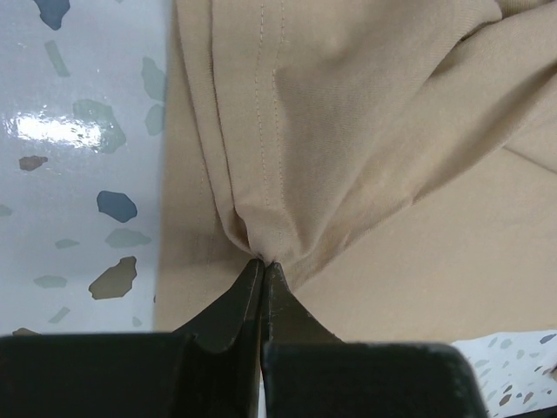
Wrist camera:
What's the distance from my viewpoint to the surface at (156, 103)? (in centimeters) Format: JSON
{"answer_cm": 12.0}
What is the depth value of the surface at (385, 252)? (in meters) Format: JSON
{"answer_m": 0.190}
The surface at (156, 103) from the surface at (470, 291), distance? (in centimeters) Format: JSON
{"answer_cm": 22.8}
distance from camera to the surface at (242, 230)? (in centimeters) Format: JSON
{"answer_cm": 15.1}
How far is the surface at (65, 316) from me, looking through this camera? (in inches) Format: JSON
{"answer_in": 5.8}
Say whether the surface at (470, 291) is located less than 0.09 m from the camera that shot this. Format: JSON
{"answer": false}
